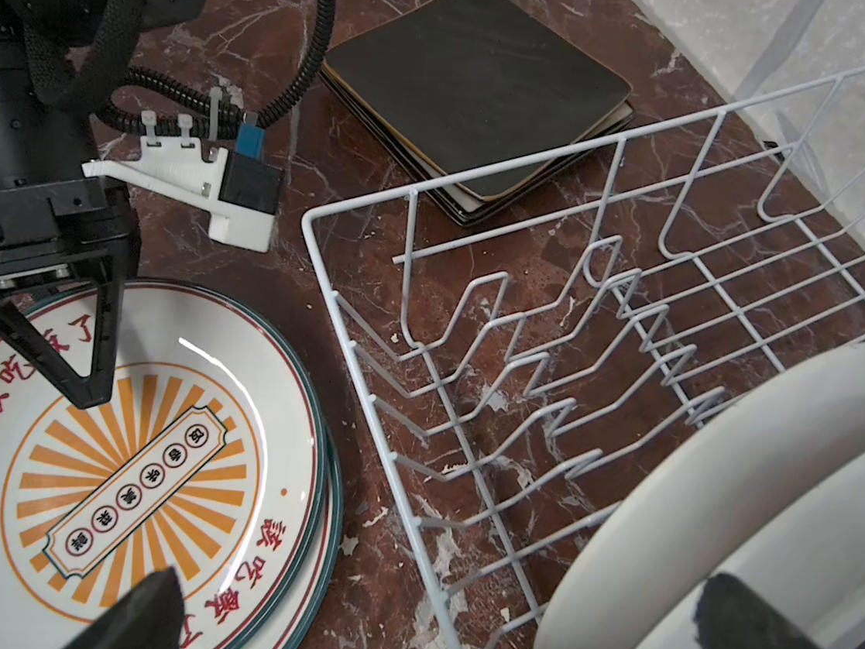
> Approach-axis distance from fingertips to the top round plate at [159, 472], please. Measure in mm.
Something like 160 millimetres.
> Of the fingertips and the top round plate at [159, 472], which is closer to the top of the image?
The top round plate at [159, 472] is nearer the top of the image than the fingertips.
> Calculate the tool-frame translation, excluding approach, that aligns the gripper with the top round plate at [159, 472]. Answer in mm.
Go 150 millimetres left and 126 millimetres down.
